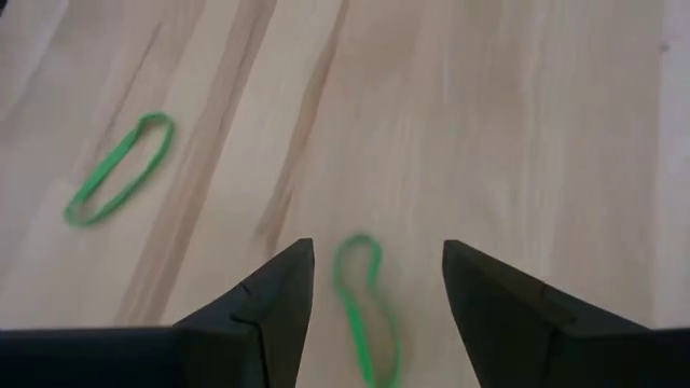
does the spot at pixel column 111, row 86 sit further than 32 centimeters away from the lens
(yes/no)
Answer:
no
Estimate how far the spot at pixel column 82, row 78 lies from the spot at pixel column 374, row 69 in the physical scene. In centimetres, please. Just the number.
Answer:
18.4
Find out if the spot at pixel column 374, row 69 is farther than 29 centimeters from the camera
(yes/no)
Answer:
no
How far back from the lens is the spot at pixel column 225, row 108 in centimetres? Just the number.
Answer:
20.9
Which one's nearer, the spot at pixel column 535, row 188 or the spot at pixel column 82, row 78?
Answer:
spot at pixel column 535, row 188
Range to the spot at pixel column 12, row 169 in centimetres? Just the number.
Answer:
20.4
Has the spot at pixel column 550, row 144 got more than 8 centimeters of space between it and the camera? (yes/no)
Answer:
yes
